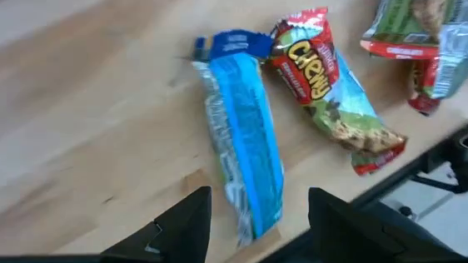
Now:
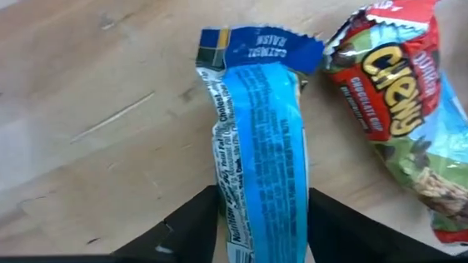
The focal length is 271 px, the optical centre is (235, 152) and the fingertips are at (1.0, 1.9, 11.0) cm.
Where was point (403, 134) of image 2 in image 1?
[319, 97]
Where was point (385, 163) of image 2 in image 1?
[312, 119]
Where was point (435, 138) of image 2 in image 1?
[342, 100]
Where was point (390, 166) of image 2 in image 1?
[315, 121]
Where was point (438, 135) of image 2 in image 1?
[343, 97]
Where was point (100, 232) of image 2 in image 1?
[113, 192]
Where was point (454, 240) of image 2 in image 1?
[365, 171]
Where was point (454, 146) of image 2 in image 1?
[355, 104]
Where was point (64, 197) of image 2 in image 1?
[86, 166]
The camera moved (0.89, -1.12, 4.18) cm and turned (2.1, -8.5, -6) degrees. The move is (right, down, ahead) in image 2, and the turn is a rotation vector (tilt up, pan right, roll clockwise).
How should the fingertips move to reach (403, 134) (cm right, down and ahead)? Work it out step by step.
In image 1: (319, 97)
Lens distortion: small
With the camera's turn undone = (319, 97) rotated by (-2.1, 8.5, 6) degrees = (370, 116)
Shift in x = 370 - 403 = -33 px
Pixels from centre = 370 - 235 = 135 px
Depth = (focal length · move right - pixels from centre · move ahead) / shift = (271 · 0.89 - 135 · 4.18) / (-33) = (241.19 - 564.3) / (-33) = -323.11 / (-33) = 9.8 cm
Right of the camera = (x - centre x) · depth / focal length = (403 - 235) · 9.8 / 271 = 6.1 cm
Down from the camera = (y - centre y) · depth / focal length = (134 - 152) · 9.8 / 271 = -0.7 cm
From the fingertips = (right, down, depth) - fingertips = (6.1, -0.7, 9.8) - (1.0, 1.9, 11.0) = (5.1, -2.6, -1.2) cm
If I closed now, would that point be between the fingertips? no
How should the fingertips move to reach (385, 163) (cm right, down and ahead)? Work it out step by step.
In image 1: (312, 119)
Lens distortion: small, but the shift is too small to rely on once the turn is undone
Depth ≈ 10.2 cm
Right of the camera = (x - centre x) · depth / focal length = (385 - 235) · 10.2 / 271 = 5.6 cm
Down from the camera = (y - centre y) · depth / focal length = (163 - 152) · 10.2 / 271 = 0.4 cm
From the fingertips = (right, down, depth) - fingertips = (5.6, 0.4, 10.2) - (1.0, 1.9, 11.0) = (4.6, -1.5, -0.8) cm
If I closed now, would that point be between the fingertips? maybe
